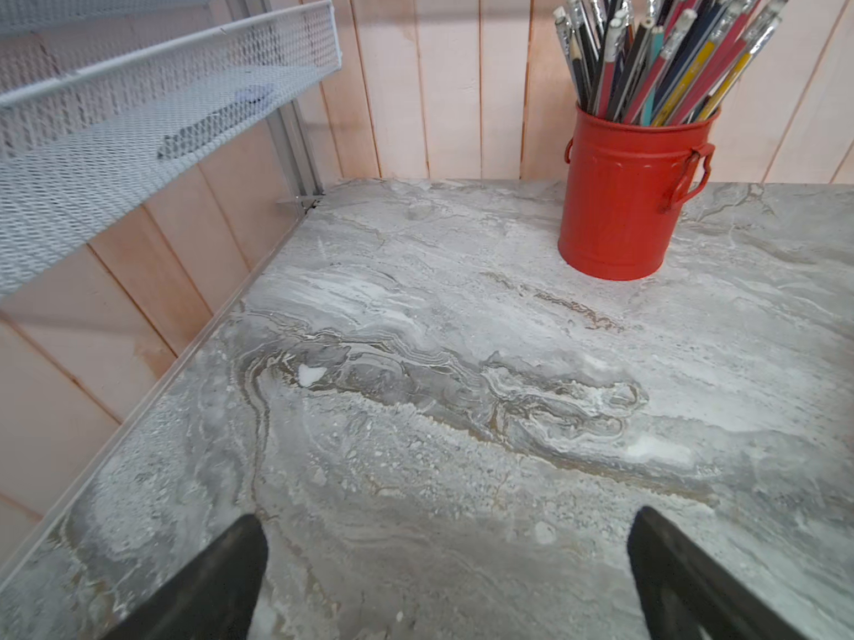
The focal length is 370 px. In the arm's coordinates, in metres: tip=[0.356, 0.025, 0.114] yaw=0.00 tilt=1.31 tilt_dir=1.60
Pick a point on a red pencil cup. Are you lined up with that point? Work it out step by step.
Red pencil cup: pixel (625, 201)
Going straight down, the gripper lands at: (463, 628)
Gap right in the image ≈ 0.126 m
Gap up in the image ≈ 0.210 m
Image right, in the arm's axes = (cos(yaw), sin(yaw)) = (cos(0.00), sin(0.00)) = (1.000, 0.000)
Image up, in the arm's axes = (-sin(yaw), cos(yaw)) = (0.000, 1.000)
Move = gap right * image right + gap up * image up = 0.126 * (1.000, 0.000) + 0.210 * (0.000, 1.000) = (0.126, 0.210) m
New position = tip + move = (0.356, 0.025) + (0.126, 0.210) = (0.482, 0.235) m
Distance to move = sqrt(0.126^2 + 0.210^2) = 0.245 m
Lined up (within 0.02 m)? 0.245 >= 0.02, so no
